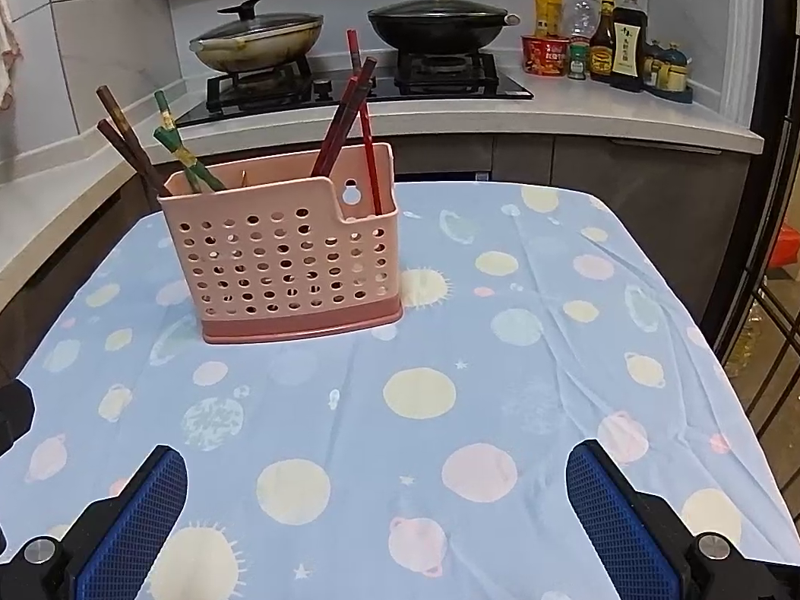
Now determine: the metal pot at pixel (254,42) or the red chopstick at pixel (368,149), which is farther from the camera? The metal pot, it's more distant.
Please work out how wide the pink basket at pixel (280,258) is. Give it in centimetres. I'd put it at 17.6 cm.
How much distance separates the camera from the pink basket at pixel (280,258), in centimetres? Roughly 36.1 cm from the viewpoint.
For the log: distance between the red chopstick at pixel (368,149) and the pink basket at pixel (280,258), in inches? About 4.5 in apart.
